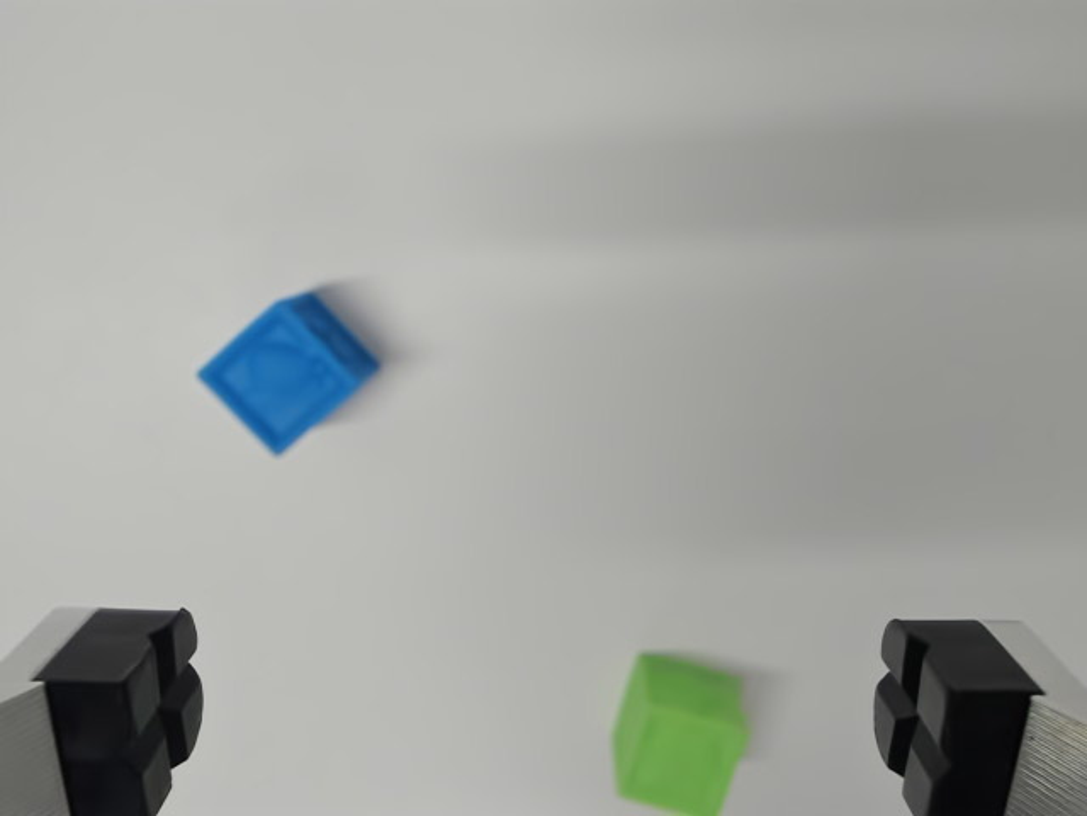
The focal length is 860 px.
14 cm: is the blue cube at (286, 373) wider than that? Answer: No.
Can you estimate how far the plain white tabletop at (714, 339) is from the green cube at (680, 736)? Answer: 20.2 cm.
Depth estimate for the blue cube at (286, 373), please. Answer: 40.6 cm.
